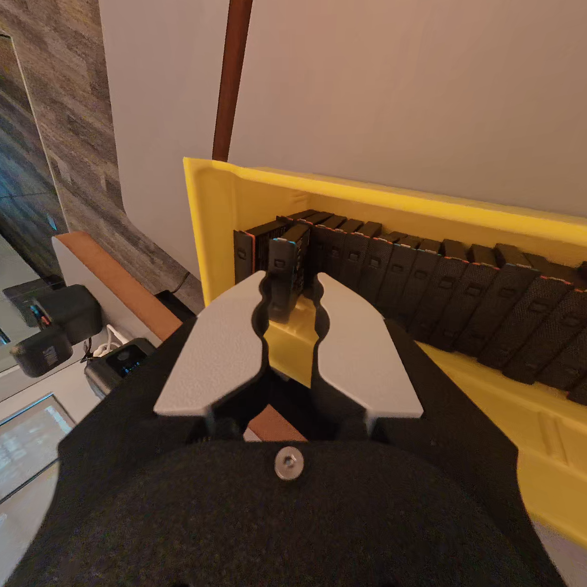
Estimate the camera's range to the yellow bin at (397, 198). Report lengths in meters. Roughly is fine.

0.07 meters or so.

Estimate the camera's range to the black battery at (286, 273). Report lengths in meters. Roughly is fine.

0.13 meters or so.

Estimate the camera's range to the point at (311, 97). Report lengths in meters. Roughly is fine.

0.17 meters or so.

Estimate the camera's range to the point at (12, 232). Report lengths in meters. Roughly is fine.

3.79 meters or so.

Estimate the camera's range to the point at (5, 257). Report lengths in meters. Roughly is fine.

3.71 meters or so.

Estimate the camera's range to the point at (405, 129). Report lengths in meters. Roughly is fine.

0.15 meters or so.

